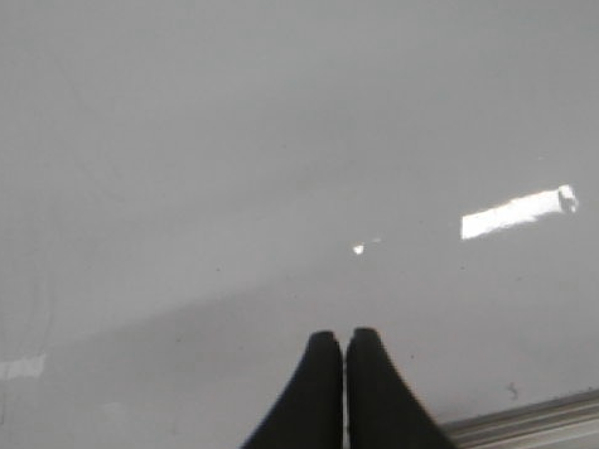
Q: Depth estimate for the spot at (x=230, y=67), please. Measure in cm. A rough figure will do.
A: I'd estimate 21 cm.
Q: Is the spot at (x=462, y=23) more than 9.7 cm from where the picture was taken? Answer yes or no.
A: yes
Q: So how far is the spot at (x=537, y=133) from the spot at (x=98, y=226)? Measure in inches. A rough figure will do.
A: Around 6 in, point to point.
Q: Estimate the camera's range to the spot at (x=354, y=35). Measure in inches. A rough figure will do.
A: Close to 8 in.
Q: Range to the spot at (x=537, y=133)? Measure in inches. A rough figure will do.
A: Roughly 8 in from the viewpoint.
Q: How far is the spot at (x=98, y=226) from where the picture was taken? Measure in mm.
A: About 218 mm.
